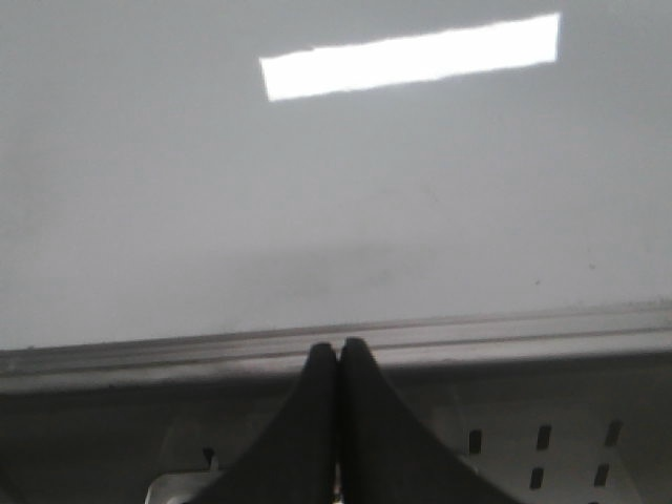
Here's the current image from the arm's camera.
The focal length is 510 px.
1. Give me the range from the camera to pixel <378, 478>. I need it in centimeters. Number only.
6.6
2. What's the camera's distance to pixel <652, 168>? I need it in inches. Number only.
8.2
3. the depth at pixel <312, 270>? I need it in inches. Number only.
8.4
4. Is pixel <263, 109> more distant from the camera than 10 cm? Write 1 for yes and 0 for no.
1
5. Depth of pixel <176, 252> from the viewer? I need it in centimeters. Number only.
22.1
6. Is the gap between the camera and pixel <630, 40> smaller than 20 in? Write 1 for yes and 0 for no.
1
